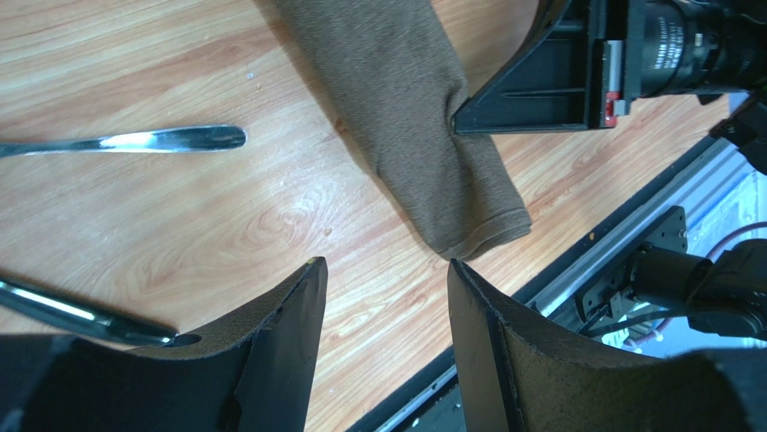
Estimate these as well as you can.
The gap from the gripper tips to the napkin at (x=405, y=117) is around 14.0 cm.
